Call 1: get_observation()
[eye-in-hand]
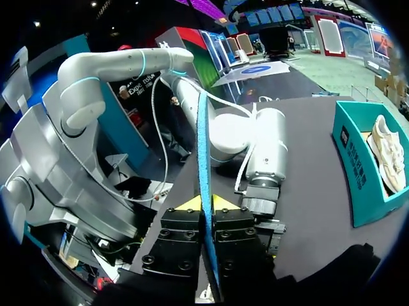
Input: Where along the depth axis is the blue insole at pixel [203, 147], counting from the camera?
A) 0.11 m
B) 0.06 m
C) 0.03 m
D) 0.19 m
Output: A) 0.11 m
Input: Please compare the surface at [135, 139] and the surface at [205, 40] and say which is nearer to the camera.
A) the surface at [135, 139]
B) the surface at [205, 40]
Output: A) the surface at [135, 139]
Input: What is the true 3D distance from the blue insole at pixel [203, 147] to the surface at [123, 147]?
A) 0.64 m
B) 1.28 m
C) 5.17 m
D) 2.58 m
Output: D) 2.58 m
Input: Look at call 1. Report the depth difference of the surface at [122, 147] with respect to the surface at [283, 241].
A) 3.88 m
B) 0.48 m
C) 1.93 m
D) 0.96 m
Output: C) 1.93 m
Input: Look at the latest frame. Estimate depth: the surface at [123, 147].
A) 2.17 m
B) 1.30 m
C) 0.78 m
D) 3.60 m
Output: A) 2.17 m
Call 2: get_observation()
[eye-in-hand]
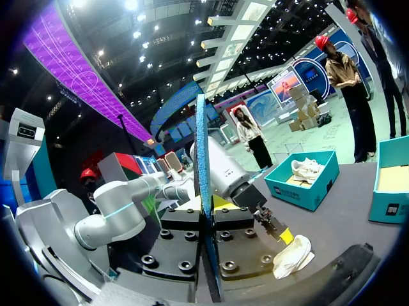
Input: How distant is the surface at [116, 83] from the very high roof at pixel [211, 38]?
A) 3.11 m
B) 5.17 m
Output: B) 5.17 m
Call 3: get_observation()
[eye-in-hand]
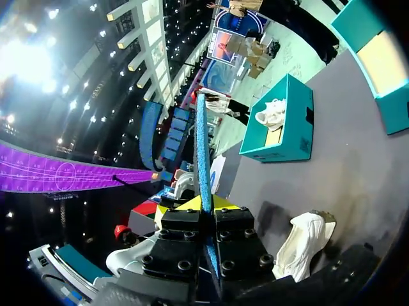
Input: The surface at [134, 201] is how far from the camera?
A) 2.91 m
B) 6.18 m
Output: B) 6.18 m
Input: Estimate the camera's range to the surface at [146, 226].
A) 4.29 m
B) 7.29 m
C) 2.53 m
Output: A) 4.29 m
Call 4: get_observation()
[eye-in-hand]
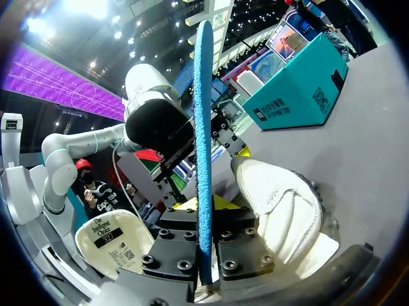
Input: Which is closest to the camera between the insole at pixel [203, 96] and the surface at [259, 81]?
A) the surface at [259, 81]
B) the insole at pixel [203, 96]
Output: B) the insole at pixel [203, 96]
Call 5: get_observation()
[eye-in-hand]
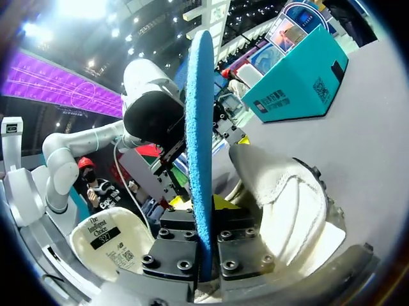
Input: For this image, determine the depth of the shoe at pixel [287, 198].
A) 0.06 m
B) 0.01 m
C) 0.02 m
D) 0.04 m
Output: A) 0.06 m
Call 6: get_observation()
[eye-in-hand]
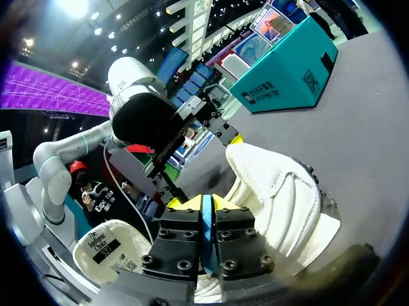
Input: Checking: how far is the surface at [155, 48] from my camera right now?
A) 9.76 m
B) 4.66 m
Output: B) 4.66 m
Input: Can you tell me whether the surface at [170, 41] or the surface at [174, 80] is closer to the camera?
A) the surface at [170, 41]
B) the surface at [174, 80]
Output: A) the surface at [170, 41]
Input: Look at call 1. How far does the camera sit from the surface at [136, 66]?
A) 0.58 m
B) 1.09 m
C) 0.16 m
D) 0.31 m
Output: D) 0.31 m
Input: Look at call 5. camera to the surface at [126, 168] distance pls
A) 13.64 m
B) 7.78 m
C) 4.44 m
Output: C) 4.44 m
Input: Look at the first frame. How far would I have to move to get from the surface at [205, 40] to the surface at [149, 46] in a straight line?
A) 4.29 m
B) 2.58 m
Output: B) 2.58 m
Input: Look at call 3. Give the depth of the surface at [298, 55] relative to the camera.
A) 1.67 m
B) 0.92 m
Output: A) 1.67 m
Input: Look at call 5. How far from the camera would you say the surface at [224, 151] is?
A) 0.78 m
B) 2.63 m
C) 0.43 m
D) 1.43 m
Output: A) 0.78 m
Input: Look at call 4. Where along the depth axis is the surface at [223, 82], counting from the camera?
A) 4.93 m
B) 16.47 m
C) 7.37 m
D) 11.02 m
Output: C) 7.37 m
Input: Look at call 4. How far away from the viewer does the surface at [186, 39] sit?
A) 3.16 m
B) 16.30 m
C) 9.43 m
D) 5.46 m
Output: D) 5.46 m
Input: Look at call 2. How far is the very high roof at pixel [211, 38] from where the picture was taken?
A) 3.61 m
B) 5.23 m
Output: B) 5.23 m
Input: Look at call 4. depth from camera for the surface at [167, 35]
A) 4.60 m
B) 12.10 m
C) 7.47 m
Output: A) 4.60 m
